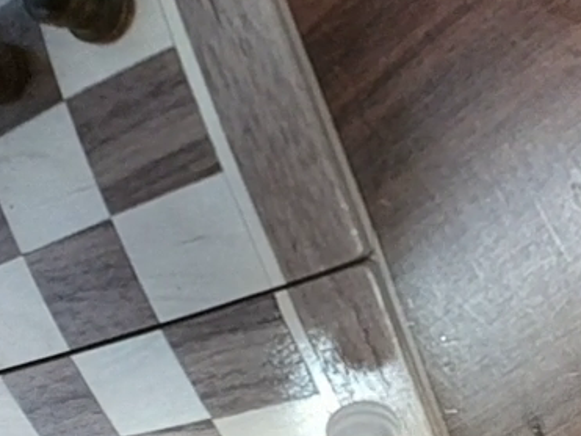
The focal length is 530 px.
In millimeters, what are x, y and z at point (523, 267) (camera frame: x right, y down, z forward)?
(65, 14, 137)

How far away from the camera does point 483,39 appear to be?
12.3cm

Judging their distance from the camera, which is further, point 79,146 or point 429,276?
point 429,276

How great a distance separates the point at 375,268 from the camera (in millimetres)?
118

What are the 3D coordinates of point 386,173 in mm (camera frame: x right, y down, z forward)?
(25, -12, 136)

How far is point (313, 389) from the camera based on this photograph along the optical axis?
12.6cm

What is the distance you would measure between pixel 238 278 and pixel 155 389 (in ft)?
0.136

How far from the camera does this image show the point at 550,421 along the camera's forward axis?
15.0cm

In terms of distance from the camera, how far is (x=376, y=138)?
134 millimetres

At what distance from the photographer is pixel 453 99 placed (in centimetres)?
12.8

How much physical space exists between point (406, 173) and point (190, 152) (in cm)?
5.6

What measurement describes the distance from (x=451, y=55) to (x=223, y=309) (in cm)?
8.5

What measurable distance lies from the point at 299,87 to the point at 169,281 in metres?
0.055

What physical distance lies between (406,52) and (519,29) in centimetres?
3.1

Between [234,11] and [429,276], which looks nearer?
[234,11]

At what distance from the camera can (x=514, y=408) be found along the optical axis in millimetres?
150

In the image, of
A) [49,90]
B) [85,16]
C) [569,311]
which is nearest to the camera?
[85,16]

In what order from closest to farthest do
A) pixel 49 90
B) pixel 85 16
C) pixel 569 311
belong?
pixel 85 16 → pixel 49 90 → pixel 569 311

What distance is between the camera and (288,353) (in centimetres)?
12.4

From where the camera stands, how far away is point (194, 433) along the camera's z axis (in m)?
0.135

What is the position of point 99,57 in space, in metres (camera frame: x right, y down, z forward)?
(-0.044, -0.036, 0.112)

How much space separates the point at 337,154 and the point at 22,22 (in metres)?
0.084

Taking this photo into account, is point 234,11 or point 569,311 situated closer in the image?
point 234,11
